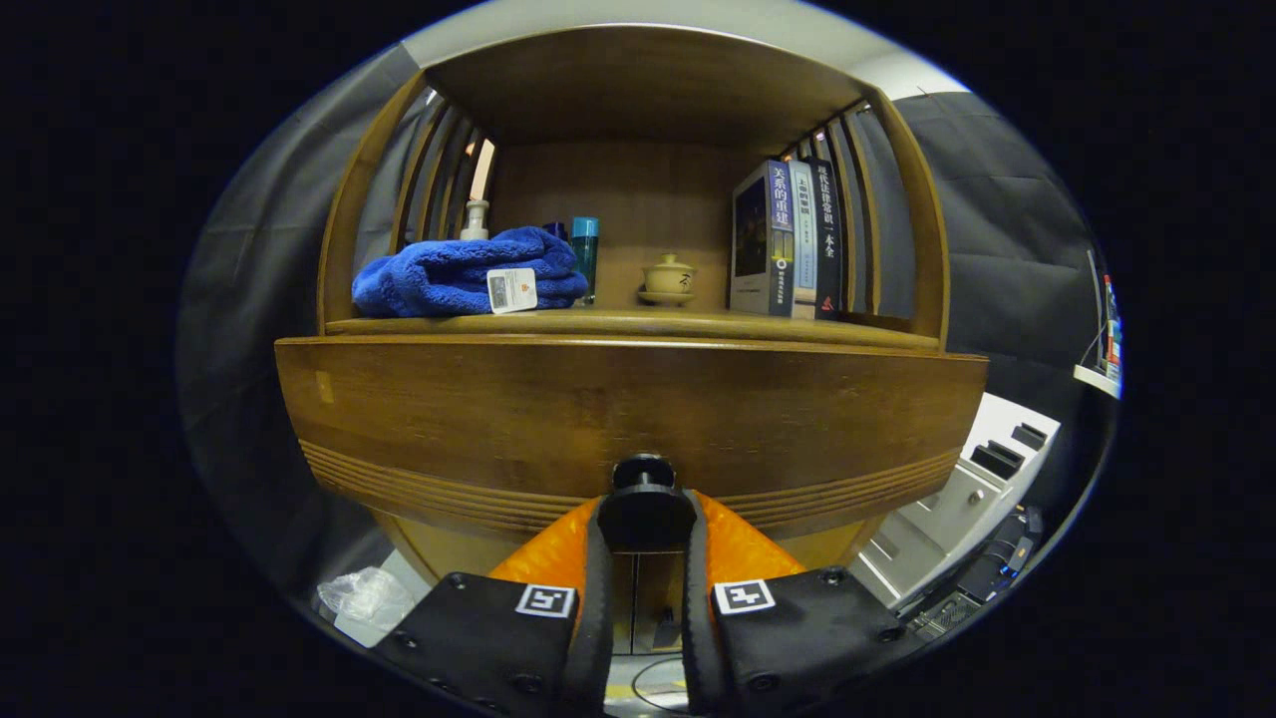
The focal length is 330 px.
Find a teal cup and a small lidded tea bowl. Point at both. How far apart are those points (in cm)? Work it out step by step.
Teal cup: at (585, 249), depth ≈ 42.8 cm
Small lidded tea bowl: at (668, 278), depth ≈ 45.0 cm
Gap across the image ≈ 12.6 cm
Depth gap = 45.0 − 42.8 = 2.2 cm
Distance = √(gap across the image² + depth gap²) = √(12.6² + 2.2²) = 12.8 cm
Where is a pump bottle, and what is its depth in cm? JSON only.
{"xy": [475, 218], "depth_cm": 39.0}
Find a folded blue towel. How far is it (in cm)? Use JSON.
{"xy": [464, 273], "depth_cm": 19.0}
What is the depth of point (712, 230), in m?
0.53
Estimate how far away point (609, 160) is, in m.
0.49
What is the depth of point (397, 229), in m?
0.25
